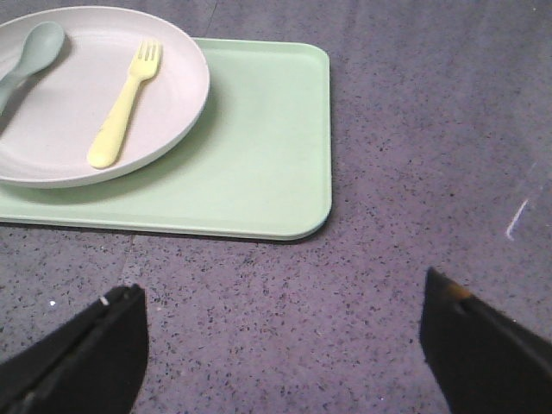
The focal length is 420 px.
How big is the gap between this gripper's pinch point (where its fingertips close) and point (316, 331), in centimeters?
14.9

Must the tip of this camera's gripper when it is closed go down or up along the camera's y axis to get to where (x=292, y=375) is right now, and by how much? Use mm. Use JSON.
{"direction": "down", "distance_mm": 68}

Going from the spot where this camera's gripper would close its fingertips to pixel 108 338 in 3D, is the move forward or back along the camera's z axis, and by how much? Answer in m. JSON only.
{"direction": "back", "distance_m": 0.023}

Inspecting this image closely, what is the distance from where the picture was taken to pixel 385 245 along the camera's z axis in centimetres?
29.9

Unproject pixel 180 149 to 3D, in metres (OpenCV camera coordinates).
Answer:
(-0.079, -0.040, 0.364)

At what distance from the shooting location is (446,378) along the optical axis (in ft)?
0.334

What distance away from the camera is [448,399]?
0.335 ft

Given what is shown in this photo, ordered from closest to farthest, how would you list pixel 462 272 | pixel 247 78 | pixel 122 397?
pixel 122 397
pixel 462 272
pixel 247 78

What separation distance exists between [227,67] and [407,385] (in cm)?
34.8

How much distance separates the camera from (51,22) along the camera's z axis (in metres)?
0.440

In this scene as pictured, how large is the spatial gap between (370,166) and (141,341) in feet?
0.902

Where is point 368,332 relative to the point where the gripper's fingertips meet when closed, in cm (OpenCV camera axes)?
(5.4, 4.9, 13.9)

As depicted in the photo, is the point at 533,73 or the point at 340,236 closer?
the point at 340,236

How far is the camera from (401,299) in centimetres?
27.0

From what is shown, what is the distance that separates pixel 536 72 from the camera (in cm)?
45.3

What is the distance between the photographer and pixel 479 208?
32.3cm

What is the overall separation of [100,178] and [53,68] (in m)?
0.202

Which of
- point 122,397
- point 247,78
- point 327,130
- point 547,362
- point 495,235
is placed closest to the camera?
point 547,362

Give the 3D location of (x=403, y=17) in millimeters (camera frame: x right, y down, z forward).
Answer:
(164, -226, 540)

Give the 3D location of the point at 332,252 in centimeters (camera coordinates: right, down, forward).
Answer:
(4.1, 3.8, 29.4)

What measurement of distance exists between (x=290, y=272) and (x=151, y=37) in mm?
305

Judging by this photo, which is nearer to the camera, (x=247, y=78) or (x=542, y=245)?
(x=542, y=245)

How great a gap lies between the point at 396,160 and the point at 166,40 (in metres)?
0.264

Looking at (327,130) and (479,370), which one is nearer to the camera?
(479,370)

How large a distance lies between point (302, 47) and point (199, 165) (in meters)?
0.200

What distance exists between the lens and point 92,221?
0.297 m

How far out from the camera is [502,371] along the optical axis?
0.257 feet
